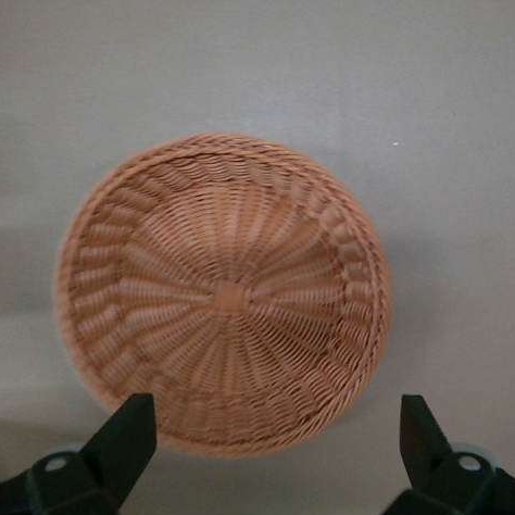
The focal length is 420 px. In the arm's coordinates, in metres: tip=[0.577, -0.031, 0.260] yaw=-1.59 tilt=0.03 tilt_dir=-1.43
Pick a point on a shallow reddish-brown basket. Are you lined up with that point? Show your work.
Shallow reddish-brown basket: at (224, 277)
Spot straight below the gripper: (290, 279)
Gap right in the picture ≈ -0.063 m
Gap up in the picture ≈ 0.004 m
Picture right, in the arm's axes = (cos(yaw), sin(yaw)) = (cos(-1.59), sin(-1.59)) = (-0.019, -1.000)
Picture up, in the arm's axes = (-sin(yaw), cos(yaw)) = (1.000, -0.019)
Move = gap right × picture right + gap up × picture up = -0.063 × (-0.019, -1.000) + 0.004 × (1.000, -0.019) = (0.005, 0.063) m
Goal = tip + move = (0.577, -0.031) + (0.005, 0.063) = (0.582, 0.032) m
Distance to move = √(0.005² + 0.063²) = 0.063 m
Lined up (within 0.02 m)? 0.063 ≥ 0.02, so no
